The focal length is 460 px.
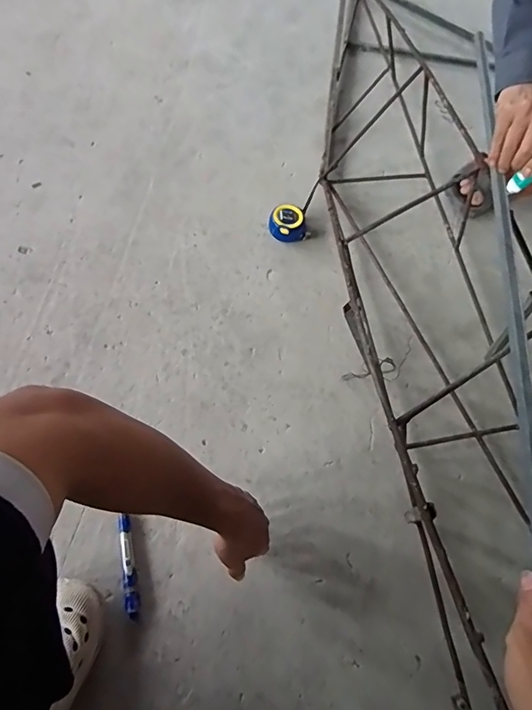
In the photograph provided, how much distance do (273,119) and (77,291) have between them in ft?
1.930

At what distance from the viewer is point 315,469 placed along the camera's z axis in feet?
2.339

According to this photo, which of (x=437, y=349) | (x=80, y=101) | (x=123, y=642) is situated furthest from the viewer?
(x=80, y=101)

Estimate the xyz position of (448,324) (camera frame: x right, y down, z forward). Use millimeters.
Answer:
(333, -55, 832)

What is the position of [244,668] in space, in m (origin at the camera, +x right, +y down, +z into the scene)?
(-0.028, 0.408, 0.594)

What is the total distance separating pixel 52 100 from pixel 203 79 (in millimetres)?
345

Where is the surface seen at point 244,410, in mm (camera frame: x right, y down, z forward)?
(-36, 91, 743)

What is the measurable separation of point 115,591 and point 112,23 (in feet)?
4.265

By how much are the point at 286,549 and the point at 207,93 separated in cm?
98.2

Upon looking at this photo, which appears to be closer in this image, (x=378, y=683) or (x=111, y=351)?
(x=378, y=683)

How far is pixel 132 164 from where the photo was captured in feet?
3.148

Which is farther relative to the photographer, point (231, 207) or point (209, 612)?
point (231, 207)

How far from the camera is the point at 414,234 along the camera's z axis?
92.1 centimetres

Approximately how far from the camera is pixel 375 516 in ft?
2.238

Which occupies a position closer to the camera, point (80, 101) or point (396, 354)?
point (396, 354)

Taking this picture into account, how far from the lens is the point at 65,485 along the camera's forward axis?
292 mm

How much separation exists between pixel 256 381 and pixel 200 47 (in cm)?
89.8

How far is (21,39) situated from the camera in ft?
3.583

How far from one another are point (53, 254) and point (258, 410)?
1.568 feet

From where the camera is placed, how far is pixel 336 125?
3.428 ft

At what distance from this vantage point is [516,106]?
572 mm

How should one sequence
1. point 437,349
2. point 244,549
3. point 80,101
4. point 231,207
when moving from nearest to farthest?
point 244,549 < point 437,349 < point 231,207 < point 80,101

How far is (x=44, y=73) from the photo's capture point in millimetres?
1059
